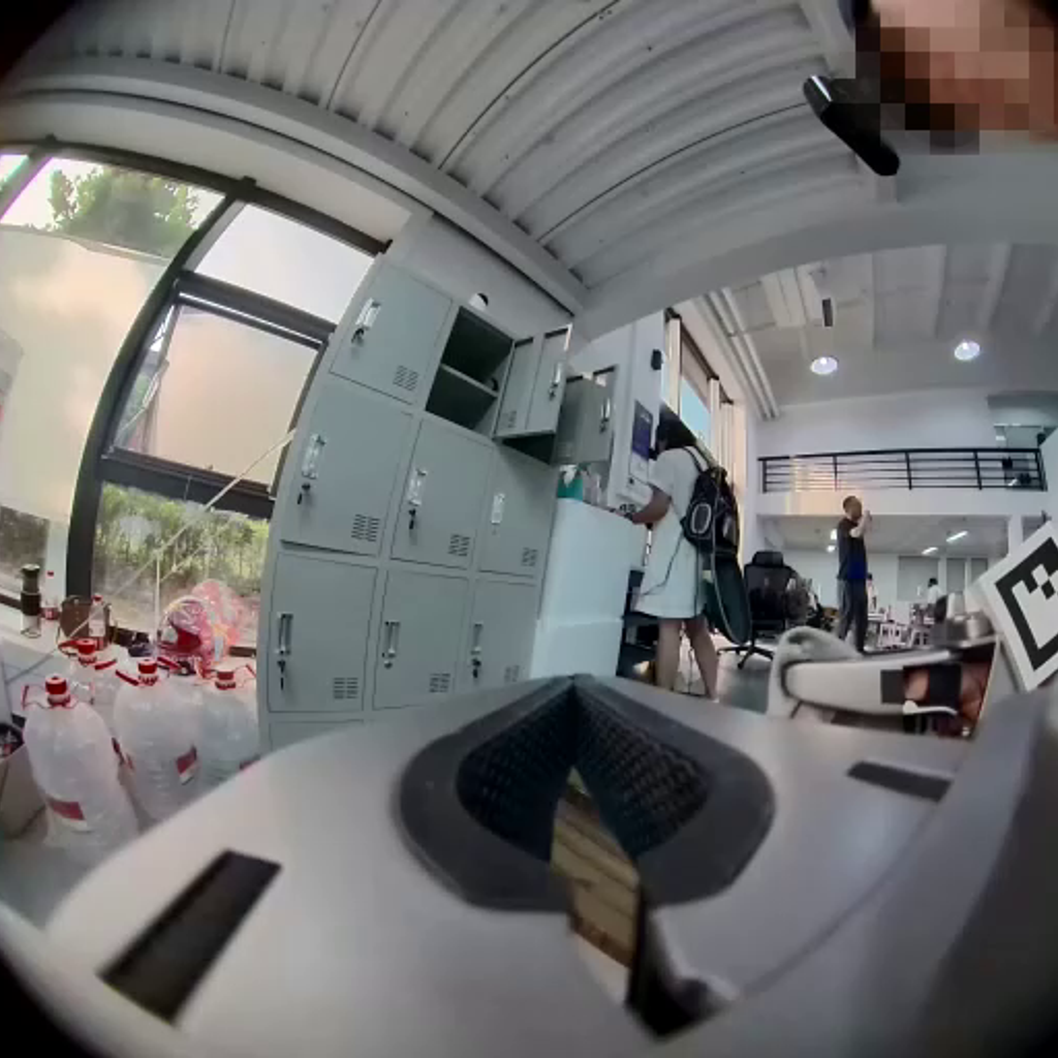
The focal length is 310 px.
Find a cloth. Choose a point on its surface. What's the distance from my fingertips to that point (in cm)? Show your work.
Where the fingertips would meet: pixel (590, 670), depth ≈ 11.0 cm
Cloth: pixel (670, 589), depth ≈ 147.1 cm
Forward = object depth − fingertip depth = 147.1 − 11.0 = 136.1 cm
Right of the fingertips ≈ 49.0 cm
Down from the fingertips ≈ 25.4 cm
Total distance = √(forward² + right² + down²) = √(136.1² + 49.0² + 25.4²) = 146.9 cm
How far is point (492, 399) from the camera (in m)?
1.119
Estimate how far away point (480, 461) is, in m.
1.014
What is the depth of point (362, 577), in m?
0.747
